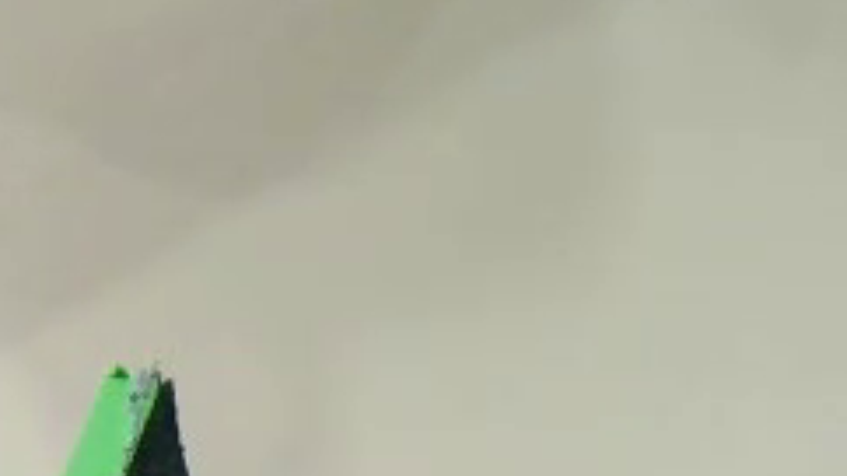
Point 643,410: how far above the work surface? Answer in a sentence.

It's 0.0 cm up.

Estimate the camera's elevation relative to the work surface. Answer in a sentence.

The camera is at 37.4 cm.

